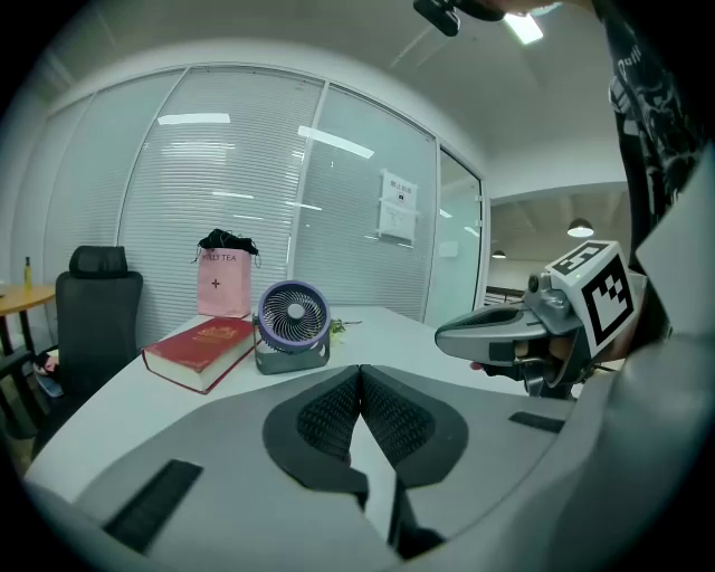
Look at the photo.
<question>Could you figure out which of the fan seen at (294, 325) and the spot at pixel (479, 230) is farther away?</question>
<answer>It's the spot at pixel (479, 230).</answer>
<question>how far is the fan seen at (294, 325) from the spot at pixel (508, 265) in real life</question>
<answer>About 12.1 ft, straight-line.</answer>
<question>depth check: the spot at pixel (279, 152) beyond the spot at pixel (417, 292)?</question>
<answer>no</answer>
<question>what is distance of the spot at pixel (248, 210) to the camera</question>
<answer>Somewhere near 2.5 ft.</answer>
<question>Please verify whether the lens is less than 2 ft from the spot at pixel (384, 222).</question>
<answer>no</answer>
